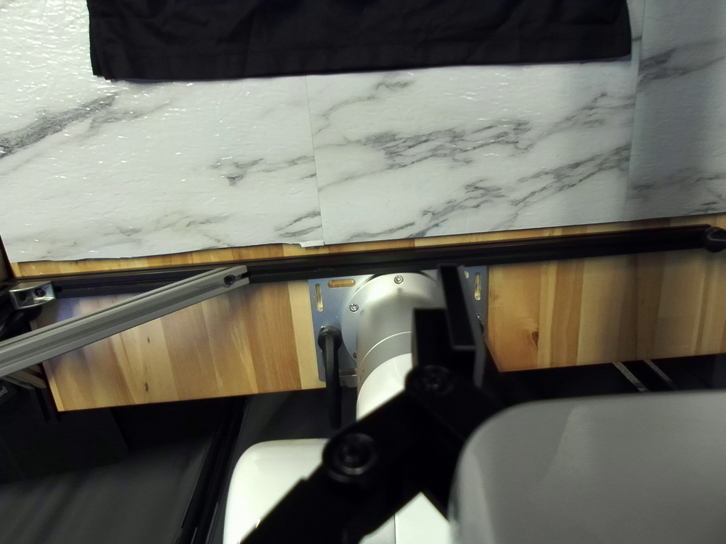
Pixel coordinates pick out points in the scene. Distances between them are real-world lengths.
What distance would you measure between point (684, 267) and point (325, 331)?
39.1 centimetres

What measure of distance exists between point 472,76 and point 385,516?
1.494ft

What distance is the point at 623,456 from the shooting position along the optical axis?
0.227 feet

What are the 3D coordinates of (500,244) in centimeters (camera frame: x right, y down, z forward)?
(14.2, -2.8, 54.1)

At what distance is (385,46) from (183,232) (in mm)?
260

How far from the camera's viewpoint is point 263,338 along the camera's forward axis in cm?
57.9

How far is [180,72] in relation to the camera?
0.477 meters

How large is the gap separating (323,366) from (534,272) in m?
0.246

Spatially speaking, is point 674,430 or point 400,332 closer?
point 674,430

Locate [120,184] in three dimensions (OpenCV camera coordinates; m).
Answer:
(-0.227, -0.082, 0.510)

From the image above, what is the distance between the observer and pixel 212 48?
1.542 ft

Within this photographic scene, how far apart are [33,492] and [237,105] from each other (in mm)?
827

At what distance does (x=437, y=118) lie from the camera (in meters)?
0.496

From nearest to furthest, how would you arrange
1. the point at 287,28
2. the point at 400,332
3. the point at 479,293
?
the point at 400,332, the point at 287,28, the point at 479,293

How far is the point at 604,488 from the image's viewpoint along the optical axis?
6.6 centimetres

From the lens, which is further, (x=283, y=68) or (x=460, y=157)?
(x=460, y=157)

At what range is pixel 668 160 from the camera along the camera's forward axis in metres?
0.514

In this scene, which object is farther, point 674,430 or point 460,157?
point 460,157

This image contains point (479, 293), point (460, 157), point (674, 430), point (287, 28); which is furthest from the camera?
point (479, 293)

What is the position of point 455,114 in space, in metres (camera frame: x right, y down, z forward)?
(0.087, -0.148, 0.495)

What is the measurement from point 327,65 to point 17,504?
91.4cm

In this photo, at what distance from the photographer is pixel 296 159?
1.661 feet

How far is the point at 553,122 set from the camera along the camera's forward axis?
1.637 feet
